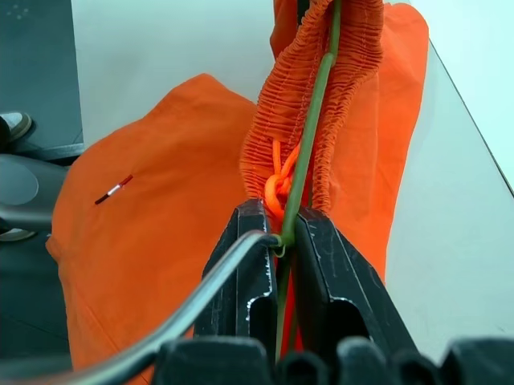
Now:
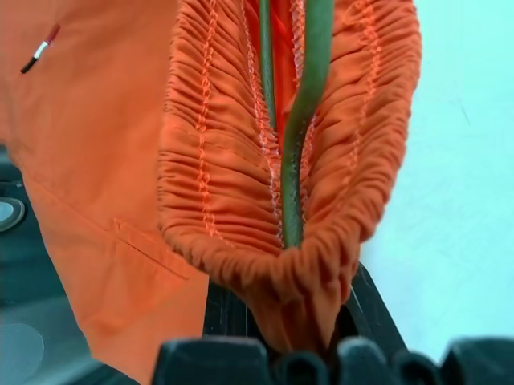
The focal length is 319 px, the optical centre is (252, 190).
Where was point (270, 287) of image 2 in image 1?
moved
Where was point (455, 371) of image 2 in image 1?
on the gripper
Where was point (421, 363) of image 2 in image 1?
on the gripper
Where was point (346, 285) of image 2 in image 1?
on the gripper
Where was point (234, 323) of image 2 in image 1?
on the gripper
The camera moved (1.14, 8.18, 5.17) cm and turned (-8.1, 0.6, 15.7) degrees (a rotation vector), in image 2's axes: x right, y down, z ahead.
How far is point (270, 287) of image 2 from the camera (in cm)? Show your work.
In image 1: it moved, so can't triangulate
Depth ≈ 6.2 cm
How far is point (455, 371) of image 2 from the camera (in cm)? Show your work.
In image 1: it moves with the camera, so can't triangulate
Depth ≈ 4.7 cm
